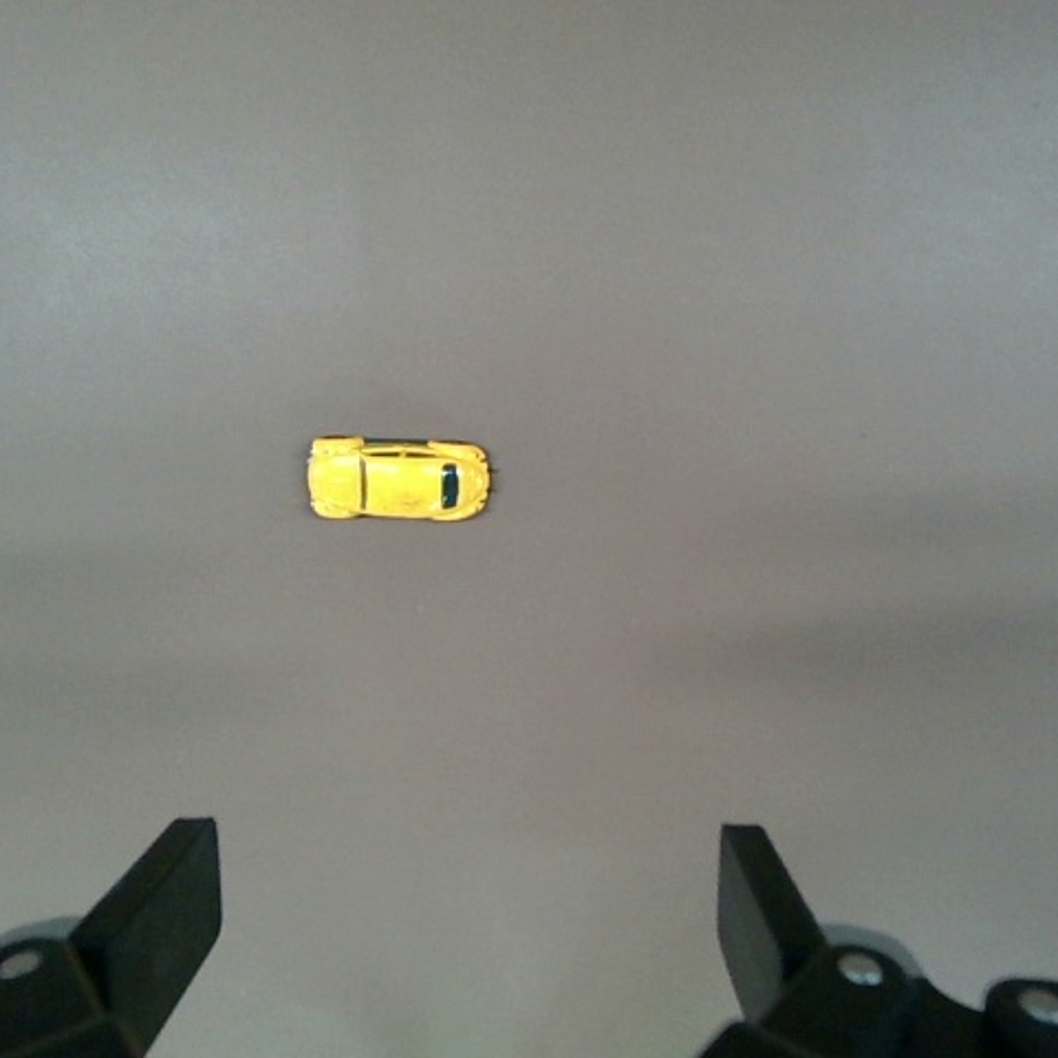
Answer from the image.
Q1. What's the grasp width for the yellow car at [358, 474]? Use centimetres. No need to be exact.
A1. 5 centimetres

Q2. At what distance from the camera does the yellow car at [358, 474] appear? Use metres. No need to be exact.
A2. 0.48 metres

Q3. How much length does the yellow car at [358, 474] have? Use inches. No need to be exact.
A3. 4 inches

